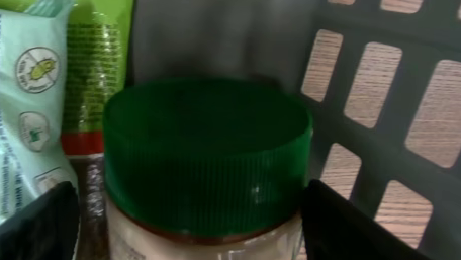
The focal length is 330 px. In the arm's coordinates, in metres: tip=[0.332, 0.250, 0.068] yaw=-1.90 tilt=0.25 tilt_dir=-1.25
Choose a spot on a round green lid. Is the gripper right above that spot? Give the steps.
Round green lid: at (207, 137)
Going straight down, the gripper lands at: (188, 198)
Error right in the image: about 0.004 m
Error up in the image: about 0.023 m
Image right, in the arm's axes = (cos(yaw), sin(yaw)) = (cos(-1.90), sin(-1.90)) = (-0.323, -0.946)
Image up, in the arm's axes = (-sin(yaw), cos(yaw)) = (0.946, -0.323)
Move = error right * image right + error up * image up = 0.004 * (-0.323, -0.946) + 0.023 * (0.946, -0.323) = (0.020, -0.011) m
Target = tip + move = (0.332, 0.250) + (0.020, -0.011) = (0.352, 0.239) m
Length of the move = sqrt(0.020^2 + (-0.011)^2) = 0.023 m
Lined up (within 0.02 m)? 0.023 >= 0.02, so no
